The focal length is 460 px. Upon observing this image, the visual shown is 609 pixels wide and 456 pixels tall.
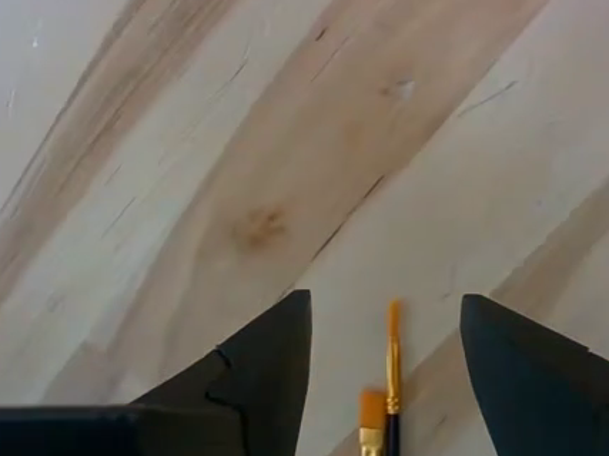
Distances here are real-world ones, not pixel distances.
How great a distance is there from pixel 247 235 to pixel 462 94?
7.2 centimetres

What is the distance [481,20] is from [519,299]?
0.255ft

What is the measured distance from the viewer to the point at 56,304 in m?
0.156

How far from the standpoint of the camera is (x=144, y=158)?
139mm

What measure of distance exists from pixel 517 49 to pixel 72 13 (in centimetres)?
12.0

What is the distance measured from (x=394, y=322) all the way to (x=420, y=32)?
0.082 metres

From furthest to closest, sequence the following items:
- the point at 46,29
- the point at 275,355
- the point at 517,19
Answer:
1. the point at 46,29
2. the point at 517,19
3. the point at 275,355

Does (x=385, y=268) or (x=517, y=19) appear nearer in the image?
(x=517, y=19)

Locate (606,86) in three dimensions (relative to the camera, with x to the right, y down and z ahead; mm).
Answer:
(78, -37, 112)

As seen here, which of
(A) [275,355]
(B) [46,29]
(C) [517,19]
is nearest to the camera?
(A) [275,355]

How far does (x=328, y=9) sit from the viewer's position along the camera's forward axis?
0.120 meters

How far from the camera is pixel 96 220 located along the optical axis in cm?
14.6

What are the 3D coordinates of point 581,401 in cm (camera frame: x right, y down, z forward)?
(3.7, 2.3, 5.8)

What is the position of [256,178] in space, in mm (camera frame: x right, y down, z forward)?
(-14, -14, 134)

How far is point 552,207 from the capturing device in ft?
0.399

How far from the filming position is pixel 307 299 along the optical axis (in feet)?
0.339

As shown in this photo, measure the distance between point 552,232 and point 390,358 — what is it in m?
0.060

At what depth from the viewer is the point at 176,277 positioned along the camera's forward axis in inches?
5.77

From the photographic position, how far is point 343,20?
120 millimetres

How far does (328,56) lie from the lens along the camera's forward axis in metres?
0.123

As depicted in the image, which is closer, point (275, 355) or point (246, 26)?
point (275, 355)

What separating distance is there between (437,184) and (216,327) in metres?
0.081

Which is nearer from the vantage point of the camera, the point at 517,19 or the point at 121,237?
the point at 517,19
